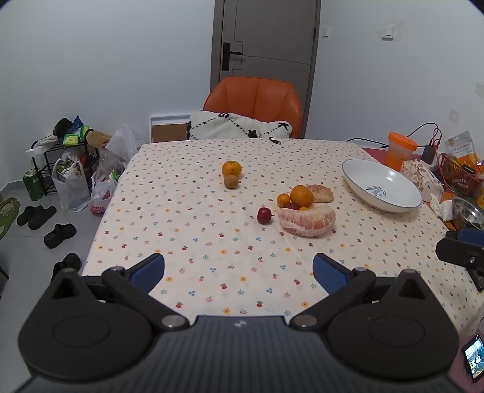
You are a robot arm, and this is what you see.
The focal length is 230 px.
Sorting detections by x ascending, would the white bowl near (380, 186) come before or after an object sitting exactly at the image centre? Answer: after
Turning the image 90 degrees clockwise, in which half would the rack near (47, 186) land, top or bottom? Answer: top
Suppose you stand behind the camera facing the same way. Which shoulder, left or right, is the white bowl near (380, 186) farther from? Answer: left
